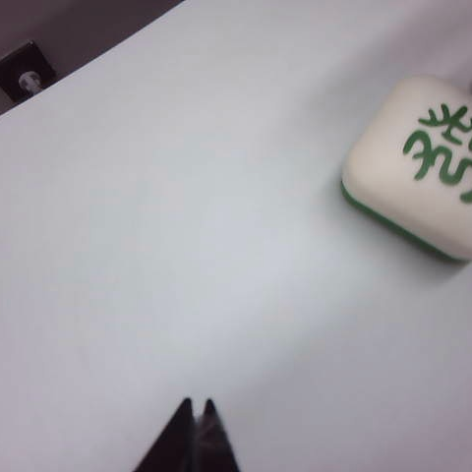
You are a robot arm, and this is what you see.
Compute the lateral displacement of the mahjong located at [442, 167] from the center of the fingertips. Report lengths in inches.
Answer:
Right by 4.7 inches
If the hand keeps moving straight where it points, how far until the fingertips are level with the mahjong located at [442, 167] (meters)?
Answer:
Approximately 0.169 meters
